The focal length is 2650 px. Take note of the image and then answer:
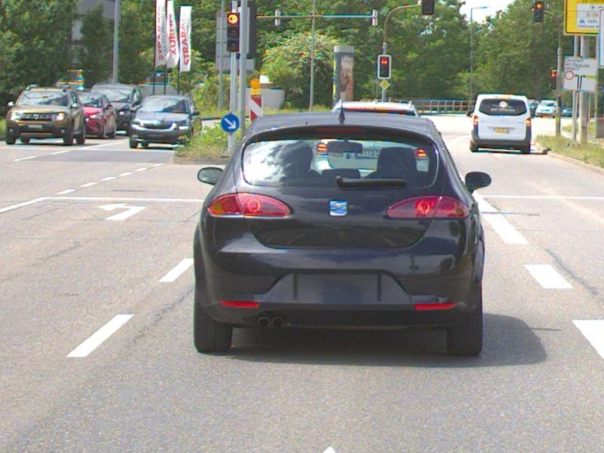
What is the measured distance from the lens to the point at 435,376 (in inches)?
584

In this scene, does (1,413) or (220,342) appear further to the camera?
(220,342)

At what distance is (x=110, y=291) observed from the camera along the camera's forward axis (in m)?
20.5

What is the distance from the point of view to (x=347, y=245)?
587 inches

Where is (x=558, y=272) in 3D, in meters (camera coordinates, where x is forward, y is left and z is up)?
(23.92, -2.32, -0.41)

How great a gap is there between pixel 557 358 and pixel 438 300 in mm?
1414

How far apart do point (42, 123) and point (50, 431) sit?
60.8 m

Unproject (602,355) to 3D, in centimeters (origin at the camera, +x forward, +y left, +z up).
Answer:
(1615, -184, -79)

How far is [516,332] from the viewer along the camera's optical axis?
1771 cm

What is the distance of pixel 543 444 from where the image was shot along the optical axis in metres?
11.9

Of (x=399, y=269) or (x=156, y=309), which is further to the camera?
(x=156, y=309)

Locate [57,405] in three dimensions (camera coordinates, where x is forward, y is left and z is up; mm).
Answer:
(13220, 1205, -877)

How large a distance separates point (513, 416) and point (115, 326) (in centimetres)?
512

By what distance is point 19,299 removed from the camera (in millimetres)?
19572

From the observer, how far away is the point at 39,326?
17.6 metres

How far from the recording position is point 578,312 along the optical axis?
19.3m

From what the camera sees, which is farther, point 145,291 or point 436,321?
point 145,291

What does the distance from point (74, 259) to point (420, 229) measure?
31.8ft

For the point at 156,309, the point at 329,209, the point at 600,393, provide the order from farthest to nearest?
the point at 156,309, the point at 329,209, the point at 600,393

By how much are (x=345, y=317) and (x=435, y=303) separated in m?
0.54

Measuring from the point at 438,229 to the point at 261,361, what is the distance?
1385 millimetres

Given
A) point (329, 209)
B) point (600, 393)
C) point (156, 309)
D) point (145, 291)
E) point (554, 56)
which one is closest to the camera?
point (600, 393)

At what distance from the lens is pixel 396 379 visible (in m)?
14.7
